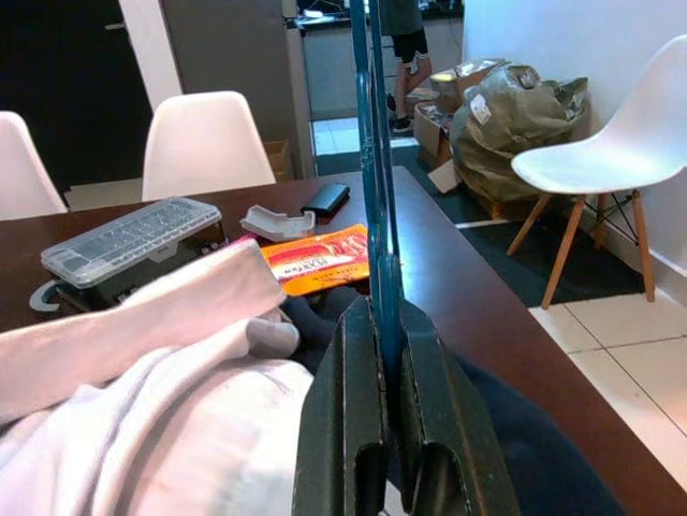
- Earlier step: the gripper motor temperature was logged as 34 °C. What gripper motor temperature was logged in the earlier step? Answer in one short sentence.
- The gripper motor temperature was logged as 34 °C.
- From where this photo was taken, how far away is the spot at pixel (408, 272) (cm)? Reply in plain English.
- From the viewpoint of this photo, the spot at pixel (408, 272) is 41.5 centimetres away.
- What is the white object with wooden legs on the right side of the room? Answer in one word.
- Chair
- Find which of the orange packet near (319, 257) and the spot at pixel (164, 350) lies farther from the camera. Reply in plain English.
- Of the two, the orange packet near (319, 257) and the spot at pixel (164, 350), the farther is the orange packet near (319, 257).
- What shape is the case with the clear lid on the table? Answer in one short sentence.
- The case is rectangular.
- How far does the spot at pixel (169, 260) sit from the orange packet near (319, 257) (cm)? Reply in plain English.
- The Euclidean distance from the orange packet near (319, 257) to the spot at pixel (169, 260) measures 15.4 centimetres.
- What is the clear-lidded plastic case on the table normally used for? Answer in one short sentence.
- It is normally used for storing and organizing small items.
